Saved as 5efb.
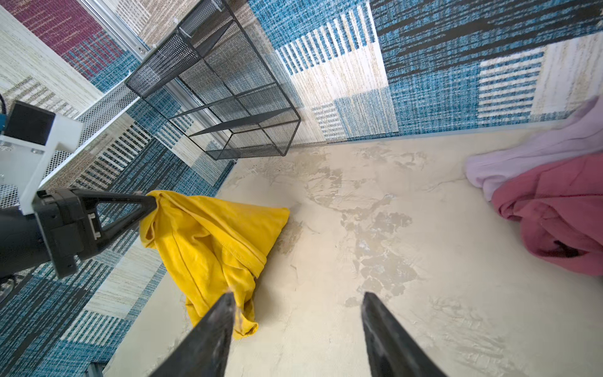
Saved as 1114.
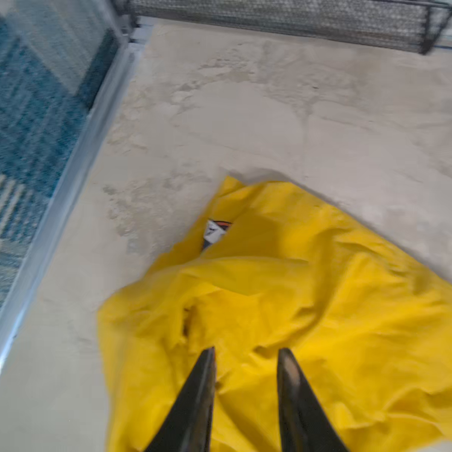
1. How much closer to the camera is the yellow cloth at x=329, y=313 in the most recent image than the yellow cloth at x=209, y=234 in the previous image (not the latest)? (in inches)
5.0
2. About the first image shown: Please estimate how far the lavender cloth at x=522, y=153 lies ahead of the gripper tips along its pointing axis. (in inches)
8.8
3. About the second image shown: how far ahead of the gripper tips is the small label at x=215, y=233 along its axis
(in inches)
6.5
